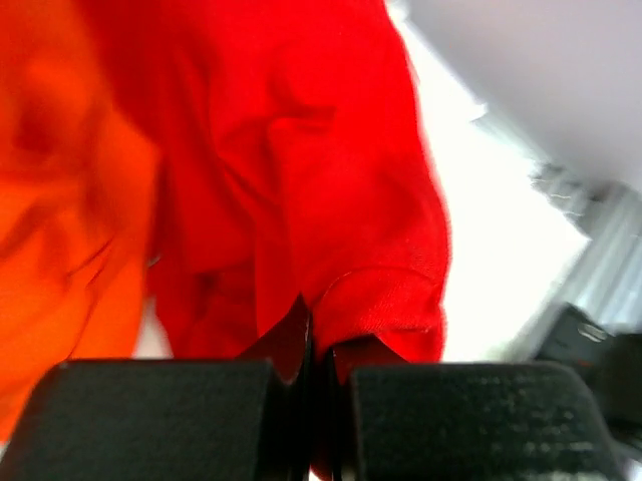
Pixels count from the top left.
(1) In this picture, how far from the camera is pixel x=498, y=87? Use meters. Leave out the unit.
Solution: 0.526
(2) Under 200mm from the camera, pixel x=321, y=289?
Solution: yes
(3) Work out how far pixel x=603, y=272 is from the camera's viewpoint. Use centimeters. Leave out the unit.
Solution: 45.1
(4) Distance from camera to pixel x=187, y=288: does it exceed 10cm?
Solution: yes
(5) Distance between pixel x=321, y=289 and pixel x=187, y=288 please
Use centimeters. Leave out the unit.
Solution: 22.6
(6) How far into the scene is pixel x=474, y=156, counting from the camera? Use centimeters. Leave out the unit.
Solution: 46.8
